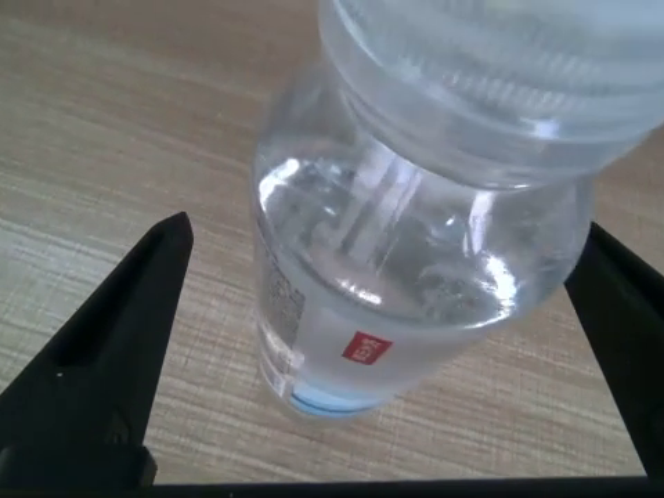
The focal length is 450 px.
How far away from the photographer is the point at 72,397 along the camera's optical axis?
0.068 m

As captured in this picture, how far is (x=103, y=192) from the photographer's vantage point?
0.718 feet

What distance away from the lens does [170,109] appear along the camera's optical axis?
9.54 inches

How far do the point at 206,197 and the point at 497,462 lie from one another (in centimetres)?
18.4

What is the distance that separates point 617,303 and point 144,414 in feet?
0.313

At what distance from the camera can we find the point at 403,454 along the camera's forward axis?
0.633 feet

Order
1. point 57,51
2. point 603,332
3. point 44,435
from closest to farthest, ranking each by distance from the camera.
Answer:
point 44,435 → point 603,332 → point 57,51

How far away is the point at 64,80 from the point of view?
0.238 meters

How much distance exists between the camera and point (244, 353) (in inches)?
7.92

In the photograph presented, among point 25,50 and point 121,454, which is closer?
point 121,454

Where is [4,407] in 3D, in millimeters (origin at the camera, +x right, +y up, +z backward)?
(-49, -24, -66)

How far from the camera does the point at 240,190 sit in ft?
0.760

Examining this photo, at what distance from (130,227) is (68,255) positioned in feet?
0.097

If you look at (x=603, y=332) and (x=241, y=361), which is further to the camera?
(x=241, y=361)

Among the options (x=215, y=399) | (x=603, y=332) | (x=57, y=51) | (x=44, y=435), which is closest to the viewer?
(x=44, y=435)

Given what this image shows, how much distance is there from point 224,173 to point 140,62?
0.279 feet

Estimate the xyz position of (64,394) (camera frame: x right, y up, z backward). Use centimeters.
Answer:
(-4.1, -2.2, -6.8)

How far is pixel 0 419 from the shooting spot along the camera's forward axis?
0.064 meters

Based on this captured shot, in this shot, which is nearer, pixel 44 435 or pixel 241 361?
pixel 44 435

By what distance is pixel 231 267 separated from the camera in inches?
8.48

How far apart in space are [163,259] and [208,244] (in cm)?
12.2

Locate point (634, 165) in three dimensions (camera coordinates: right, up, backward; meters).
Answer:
(0.190, 0.053, -0.282)
